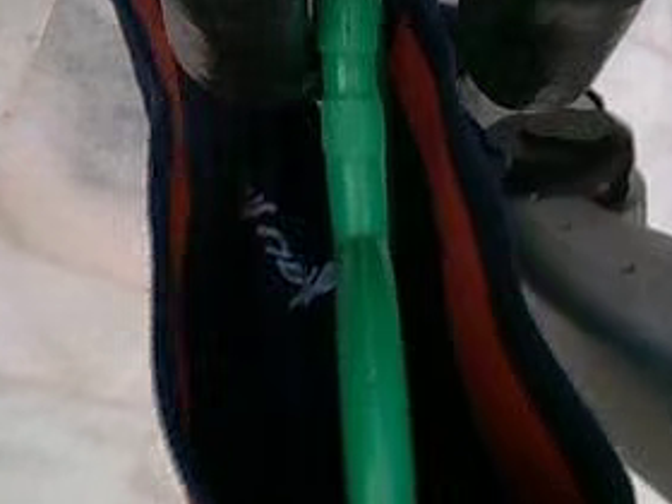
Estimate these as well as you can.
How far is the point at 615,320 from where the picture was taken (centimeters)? It's roughly 35.6 cm from the lens.
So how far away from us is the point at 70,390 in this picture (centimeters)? The depth is 95.3 cm.
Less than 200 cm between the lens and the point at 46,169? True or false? true
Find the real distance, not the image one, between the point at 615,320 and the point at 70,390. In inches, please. approx 27.9 in
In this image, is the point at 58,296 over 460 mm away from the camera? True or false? true
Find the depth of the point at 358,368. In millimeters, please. Somewhere near 78 mm.
